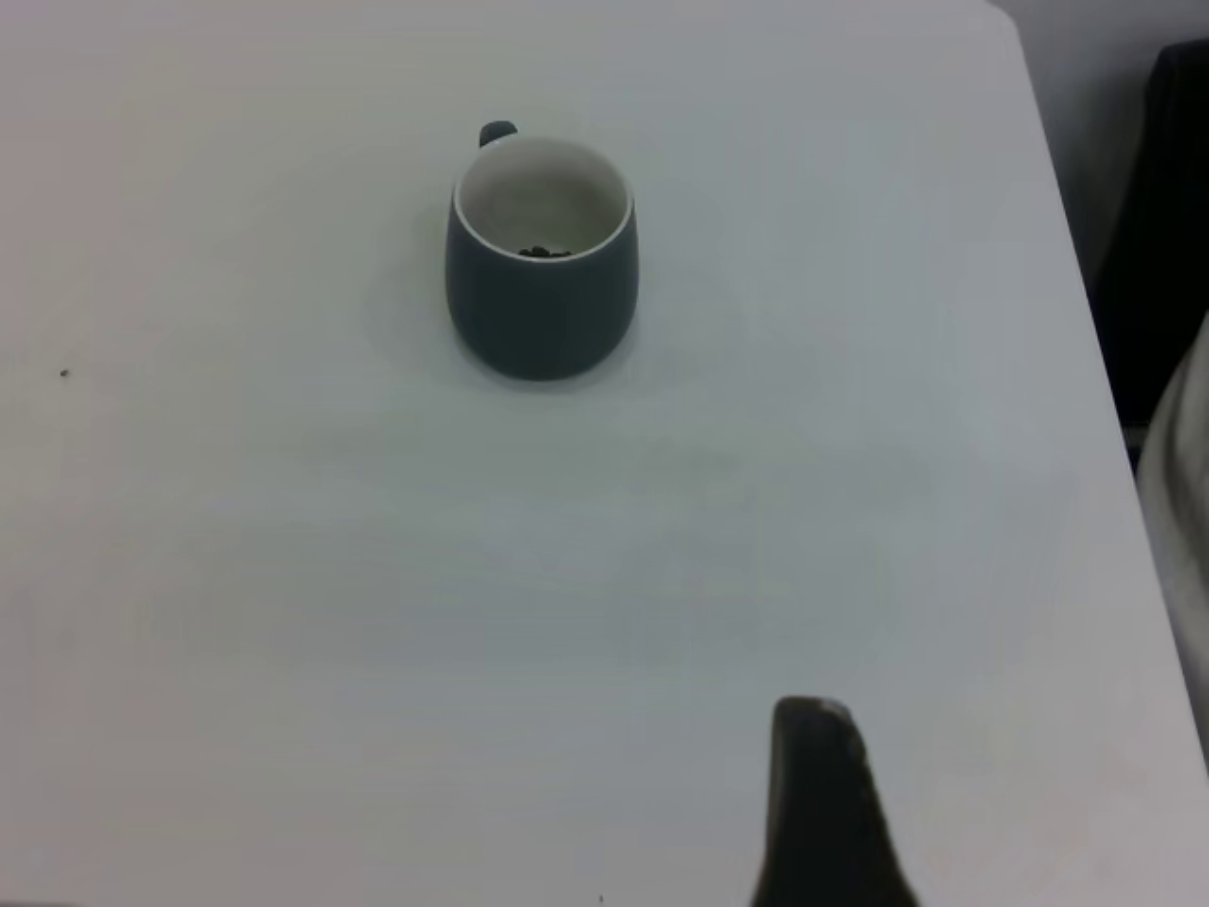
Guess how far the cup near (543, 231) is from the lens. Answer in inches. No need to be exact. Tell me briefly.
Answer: The z-distance from the camera to the cup near (543, 231) is 23 inches.
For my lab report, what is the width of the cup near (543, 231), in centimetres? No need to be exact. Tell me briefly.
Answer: The cup near (543, 231) measures 9 centimetres across.
